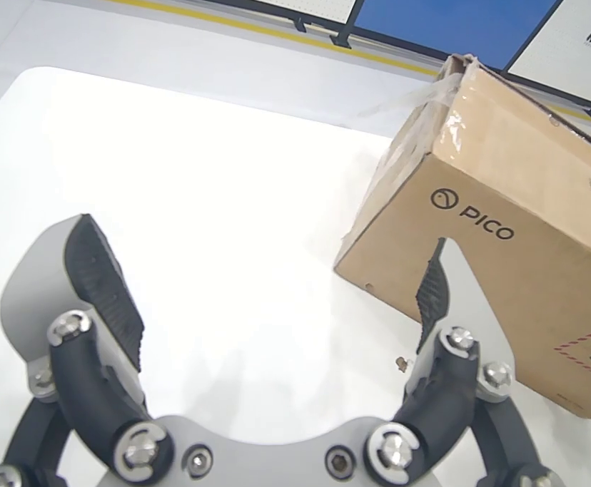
ok so point <376, 80> and point <163, 468>, which one is further away from the camera in this shot
Answer in a sentence. Answer: Point <376, 80> is further away.
How far from the camera would you say point <564, 35> is? Tell me briefly. Answer: Depth: 262.8 cm.
For my depth test, please say which of point <581, 212> and point <296, 262> is the farther object. Tell me briefly. Answer: Point <296, 262>.
what depth is point <266, 303> at
Tell me briefly. Answer: Somewhere near 31.3 cm.
Point <266, 303> is how far from point <376, 80>? Answer in a sentence. Answer: The distance is about 223.8 cm.
How far from the camera would you say point <346, 155> is? Answer in a sentence. Answer: It's roughly 48.5 cm from the lens.
How much is the distance from point <581, 212> to point <296, 262>? Tell me briefly. Answer: Estimated: 23.0 cm.
